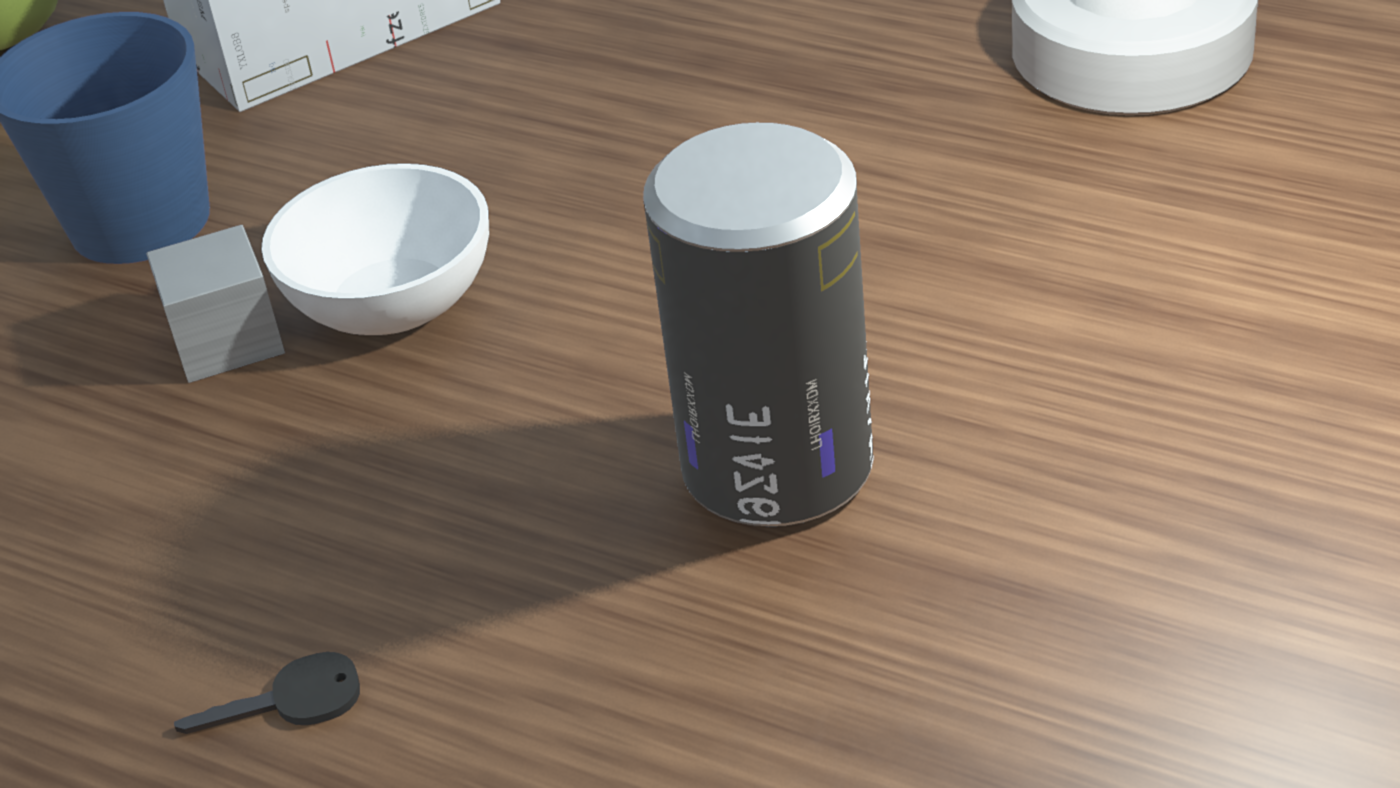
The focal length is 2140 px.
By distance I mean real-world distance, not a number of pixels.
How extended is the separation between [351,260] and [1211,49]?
1.164 ft

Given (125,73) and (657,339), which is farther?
(125,73)

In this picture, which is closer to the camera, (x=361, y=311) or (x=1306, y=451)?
(x=1306, y=451)

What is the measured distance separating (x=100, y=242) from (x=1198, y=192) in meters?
0.437

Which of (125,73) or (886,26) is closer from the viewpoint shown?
(125,73)

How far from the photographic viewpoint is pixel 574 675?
26.47 inches

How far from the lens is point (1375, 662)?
64.4cm

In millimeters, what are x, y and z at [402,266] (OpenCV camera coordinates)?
(-117, -50, 843)

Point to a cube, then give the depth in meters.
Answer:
[216,303], 0.790 meters

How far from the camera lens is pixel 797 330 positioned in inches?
25.94

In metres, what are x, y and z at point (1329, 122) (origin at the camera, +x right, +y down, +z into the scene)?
(0.254, -0.109, 0.863)

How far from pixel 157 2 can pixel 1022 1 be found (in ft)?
1.392

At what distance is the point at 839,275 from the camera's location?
658 mm

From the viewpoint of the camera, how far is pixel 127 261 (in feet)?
2.854

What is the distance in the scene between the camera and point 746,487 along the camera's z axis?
2.297ft

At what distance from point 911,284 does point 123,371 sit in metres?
0.301

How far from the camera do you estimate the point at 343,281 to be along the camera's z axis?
839 mm

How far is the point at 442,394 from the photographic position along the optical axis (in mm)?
786

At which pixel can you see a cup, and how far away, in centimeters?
[120,154], 82.9 centimeters
